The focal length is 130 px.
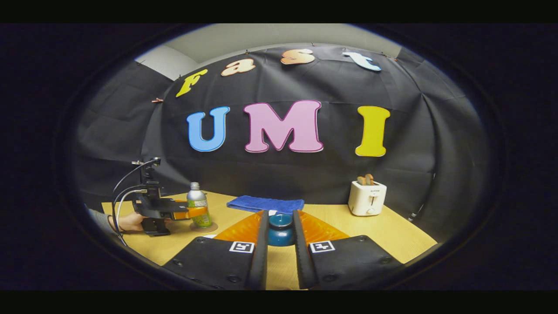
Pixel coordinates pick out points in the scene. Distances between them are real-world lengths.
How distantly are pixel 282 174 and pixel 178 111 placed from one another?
891 millimetres

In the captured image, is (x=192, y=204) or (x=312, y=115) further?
(x=312, y=115)

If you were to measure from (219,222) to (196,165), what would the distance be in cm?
48.1

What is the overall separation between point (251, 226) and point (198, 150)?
758 millimetres

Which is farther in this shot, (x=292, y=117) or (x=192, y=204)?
(x=292, y=117)

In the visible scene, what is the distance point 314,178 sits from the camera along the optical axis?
57.9 cm

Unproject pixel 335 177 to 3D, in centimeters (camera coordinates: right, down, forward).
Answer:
(24.8, 4.9, 55.2)

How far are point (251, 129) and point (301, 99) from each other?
0.904ft

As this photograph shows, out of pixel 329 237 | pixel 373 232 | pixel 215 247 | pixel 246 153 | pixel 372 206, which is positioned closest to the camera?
pixel 215 247

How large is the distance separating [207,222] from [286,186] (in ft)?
1.325

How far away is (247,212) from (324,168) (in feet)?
1.335

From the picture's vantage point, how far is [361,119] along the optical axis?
451 millimetres

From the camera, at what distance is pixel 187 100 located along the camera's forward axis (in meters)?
0.598

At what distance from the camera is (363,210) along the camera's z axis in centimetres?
39.7

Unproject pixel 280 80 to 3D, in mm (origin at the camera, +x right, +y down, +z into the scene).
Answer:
(6, -471, 495)

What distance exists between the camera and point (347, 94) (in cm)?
43.5

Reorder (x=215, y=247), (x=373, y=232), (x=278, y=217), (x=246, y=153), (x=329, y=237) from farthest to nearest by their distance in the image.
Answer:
(x=246, y=153), (x=373, y=232), (x=278, y=217), (x=329, y=237), (x=215, y=247)

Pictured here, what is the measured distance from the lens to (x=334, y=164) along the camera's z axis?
1.765 feet

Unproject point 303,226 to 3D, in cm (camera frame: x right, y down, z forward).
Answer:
(2.1, 6.0, 10.7)

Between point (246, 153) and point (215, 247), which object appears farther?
point (246, 153)

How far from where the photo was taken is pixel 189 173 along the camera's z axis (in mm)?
738

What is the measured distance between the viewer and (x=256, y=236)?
8.7 cm

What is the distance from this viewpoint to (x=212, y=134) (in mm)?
641
